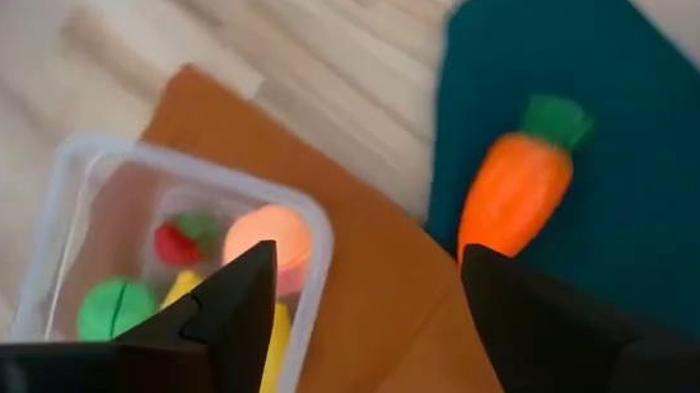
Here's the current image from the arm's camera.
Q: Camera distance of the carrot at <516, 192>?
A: 194 millimetres
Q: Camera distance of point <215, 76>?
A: 276 millimetres
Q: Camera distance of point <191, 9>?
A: 282 millimetres
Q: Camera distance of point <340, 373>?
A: 243 millimetres
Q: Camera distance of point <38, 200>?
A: 315 millimetres
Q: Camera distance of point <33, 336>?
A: 239 millimetres
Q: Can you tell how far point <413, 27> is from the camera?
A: 243 millimetres
